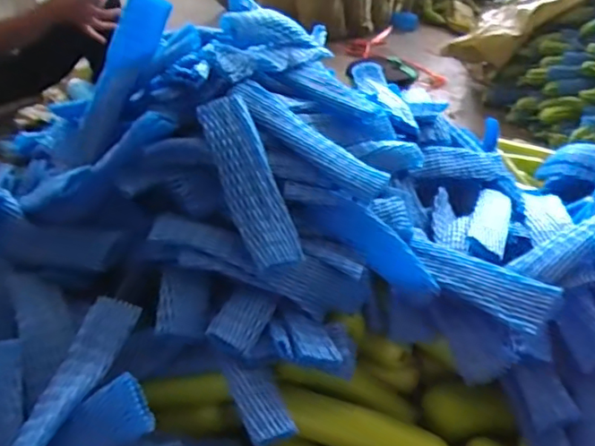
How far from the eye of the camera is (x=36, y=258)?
0.658 metres

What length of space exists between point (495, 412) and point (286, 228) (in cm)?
38.4

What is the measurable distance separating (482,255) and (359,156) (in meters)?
0.211

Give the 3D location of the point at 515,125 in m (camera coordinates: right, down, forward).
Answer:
(0.723, -0.322, 1.801)

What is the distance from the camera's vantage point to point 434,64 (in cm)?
252.2

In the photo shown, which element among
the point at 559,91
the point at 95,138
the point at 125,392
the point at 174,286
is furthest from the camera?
the point at 559,91

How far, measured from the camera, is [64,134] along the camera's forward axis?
31.18 inches

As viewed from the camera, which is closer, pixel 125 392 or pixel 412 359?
pixel 125 392

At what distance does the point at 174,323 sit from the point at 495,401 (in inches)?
17.29

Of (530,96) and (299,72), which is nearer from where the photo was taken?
(299,72)

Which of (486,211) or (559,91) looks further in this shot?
(559,91)

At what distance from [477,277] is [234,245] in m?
0.302

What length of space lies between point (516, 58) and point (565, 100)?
0.276 meters

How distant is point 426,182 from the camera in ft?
2.856

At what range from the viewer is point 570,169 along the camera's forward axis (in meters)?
1.066

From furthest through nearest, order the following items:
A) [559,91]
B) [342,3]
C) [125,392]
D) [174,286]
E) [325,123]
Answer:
[342,3] > [559,91] > [325,123] > [174,286] > [125,392]

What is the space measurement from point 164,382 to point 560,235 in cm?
52.0

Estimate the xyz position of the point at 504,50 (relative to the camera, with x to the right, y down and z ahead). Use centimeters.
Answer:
(68.5, -57.0, 179.5)

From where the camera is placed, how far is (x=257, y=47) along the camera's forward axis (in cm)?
80.8

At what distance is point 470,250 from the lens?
73.0 cm

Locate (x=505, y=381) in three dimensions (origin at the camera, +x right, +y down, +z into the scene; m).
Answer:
(0.252, 0.192, 0.657)

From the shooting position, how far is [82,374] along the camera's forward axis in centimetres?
53.5

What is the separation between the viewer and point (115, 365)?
55.0 centimetres
